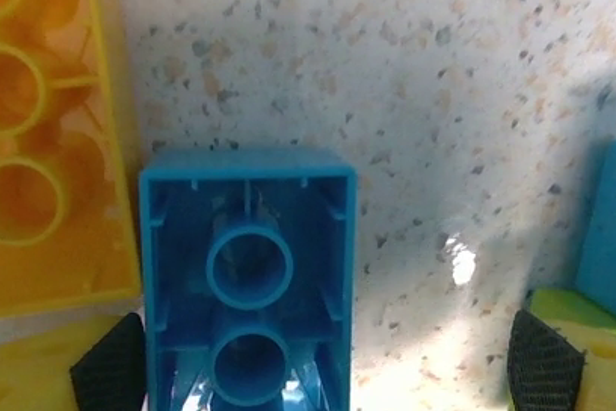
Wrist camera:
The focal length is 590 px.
Could you estimate how far the blue brick seen at (x=248, y=286) is from the fingertips of the gripper?
-> 1.6cm
